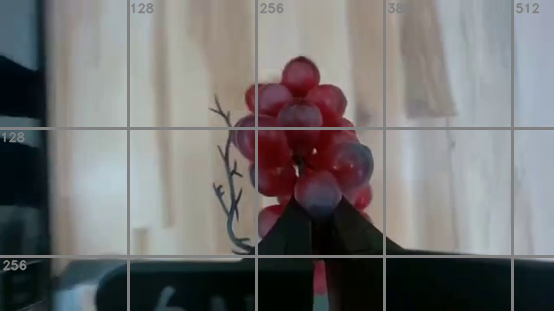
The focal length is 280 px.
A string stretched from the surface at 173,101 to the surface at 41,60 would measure 170 mm.
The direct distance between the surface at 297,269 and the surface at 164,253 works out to 276 mm.
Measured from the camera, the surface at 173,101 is 274 mm away.
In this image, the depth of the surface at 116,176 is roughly 285 mm.
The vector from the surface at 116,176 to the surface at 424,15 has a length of 323 mm.
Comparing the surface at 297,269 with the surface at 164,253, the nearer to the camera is the surface at 297,269.
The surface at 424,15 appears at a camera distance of 231 mm.
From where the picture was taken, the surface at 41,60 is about 306 mm away.
